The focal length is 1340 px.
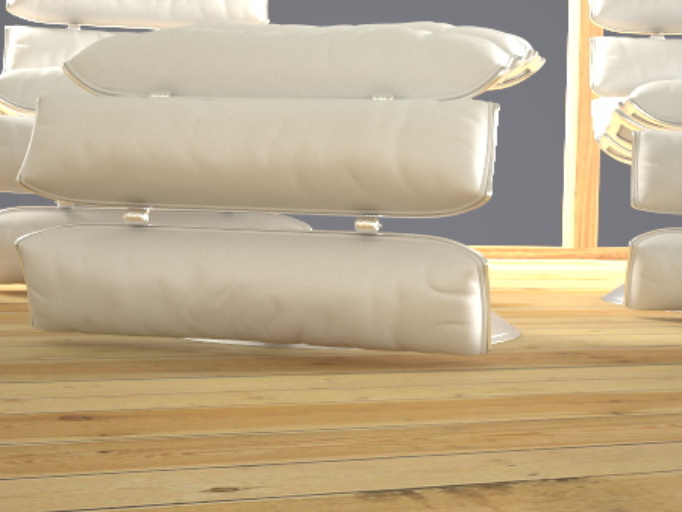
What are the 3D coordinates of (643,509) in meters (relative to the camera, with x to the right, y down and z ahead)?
(0.19, 0.16, 0.87)

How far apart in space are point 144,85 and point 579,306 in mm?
982

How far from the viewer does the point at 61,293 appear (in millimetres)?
1583

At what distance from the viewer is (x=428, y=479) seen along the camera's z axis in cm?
94

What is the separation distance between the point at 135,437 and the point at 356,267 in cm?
48

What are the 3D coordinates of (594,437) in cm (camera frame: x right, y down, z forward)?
(21, 15, 111)

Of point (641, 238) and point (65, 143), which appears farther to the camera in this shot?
point (641, 238)

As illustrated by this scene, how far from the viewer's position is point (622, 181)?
3.98 m

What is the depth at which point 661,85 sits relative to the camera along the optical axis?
7.13 ft

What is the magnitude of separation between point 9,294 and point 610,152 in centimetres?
115

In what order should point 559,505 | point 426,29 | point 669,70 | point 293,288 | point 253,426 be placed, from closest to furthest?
point 559,505, point 253,426, point 293,288, point 426,29, point 669,70

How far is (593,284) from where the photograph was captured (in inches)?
114

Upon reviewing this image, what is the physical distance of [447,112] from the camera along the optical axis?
148cm

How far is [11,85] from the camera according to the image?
2.32 metres

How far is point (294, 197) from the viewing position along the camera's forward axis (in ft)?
5.02

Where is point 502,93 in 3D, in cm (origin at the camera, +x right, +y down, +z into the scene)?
(46, -47, 382)

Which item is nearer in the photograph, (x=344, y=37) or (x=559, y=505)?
(x=559, y=505)

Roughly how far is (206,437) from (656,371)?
0.65 metres

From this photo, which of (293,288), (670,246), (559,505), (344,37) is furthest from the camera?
(670,246)

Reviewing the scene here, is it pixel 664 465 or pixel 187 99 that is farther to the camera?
pixel 187 99

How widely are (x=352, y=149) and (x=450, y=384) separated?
0.93 ft

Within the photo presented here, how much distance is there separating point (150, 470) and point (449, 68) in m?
0.78

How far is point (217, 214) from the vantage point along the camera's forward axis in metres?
2.37
